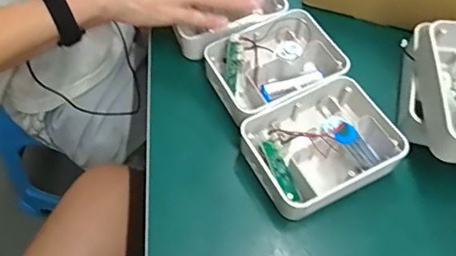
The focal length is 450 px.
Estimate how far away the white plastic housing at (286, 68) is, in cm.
49.3
